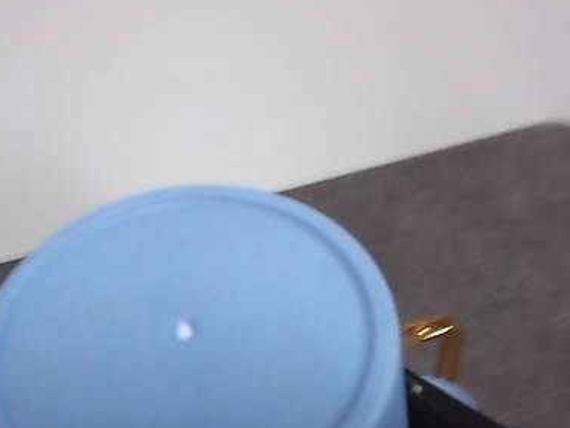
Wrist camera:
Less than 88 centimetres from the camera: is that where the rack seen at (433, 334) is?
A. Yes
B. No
A
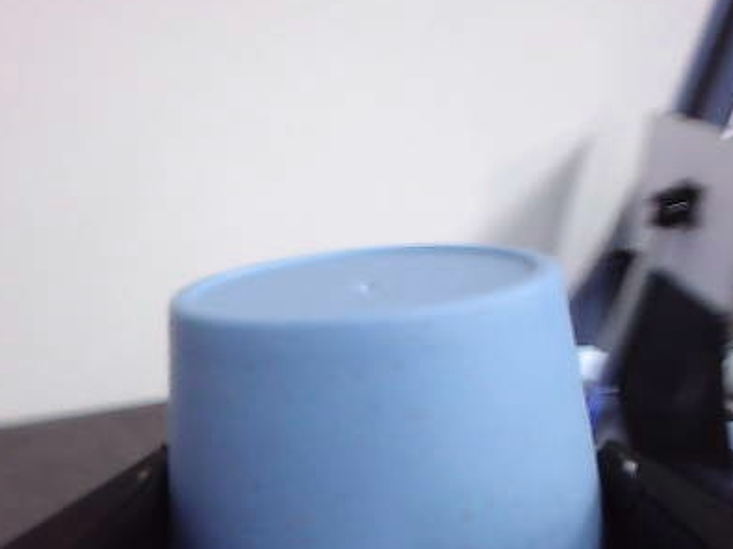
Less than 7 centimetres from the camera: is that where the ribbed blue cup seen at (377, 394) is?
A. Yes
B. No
B
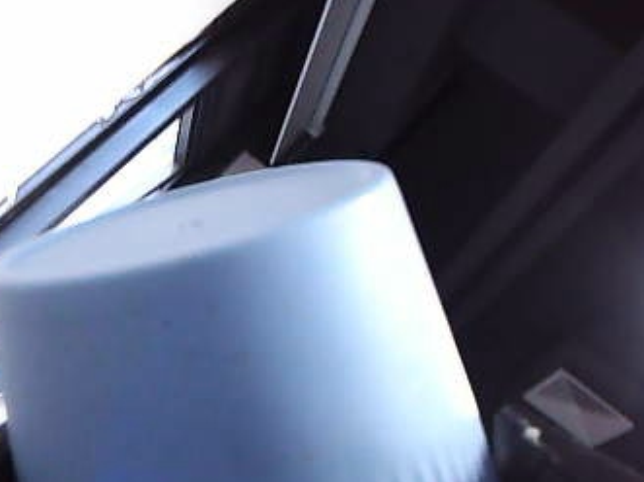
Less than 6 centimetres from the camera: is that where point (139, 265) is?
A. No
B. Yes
A
